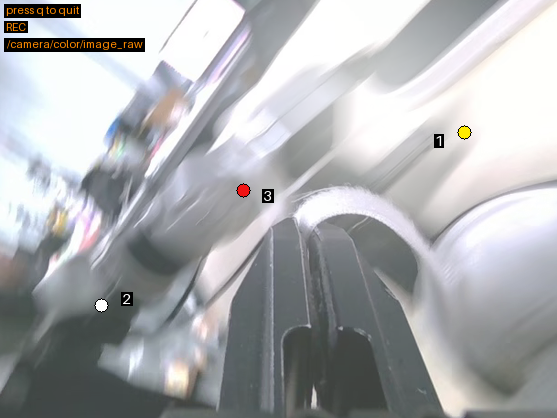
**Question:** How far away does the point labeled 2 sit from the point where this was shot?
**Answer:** Close to 288 millimeters.

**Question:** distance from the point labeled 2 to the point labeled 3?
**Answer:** Best guess: 170 millimeters.

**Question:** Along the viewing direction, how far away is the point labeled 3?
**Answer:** Depth: 213 millimeters.

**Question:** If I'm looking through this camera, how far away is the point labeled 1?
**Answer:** Its depth is about 233 millimeters.

